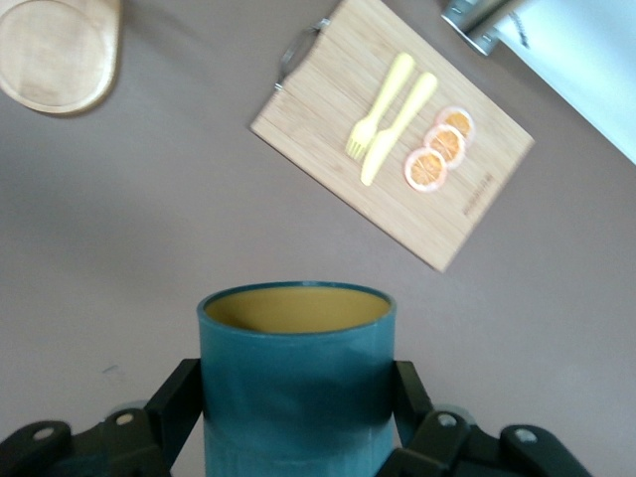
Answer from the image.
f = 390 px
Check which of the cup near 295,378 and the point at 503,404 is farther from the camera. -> The point at 503,404
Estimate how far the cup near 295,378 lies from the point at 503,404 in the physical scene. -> About 0.603 m
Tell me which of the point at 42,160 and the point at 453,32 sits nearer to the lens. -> The point at 42,160
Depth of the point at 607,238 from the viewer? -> About 0.608 m
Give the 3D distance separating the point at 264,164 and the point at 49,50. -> About 0.279 m
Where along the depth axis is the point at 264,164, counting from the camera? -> About 0.509 m
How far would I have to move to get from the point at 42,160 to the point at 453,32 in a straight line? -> About 0.563 m
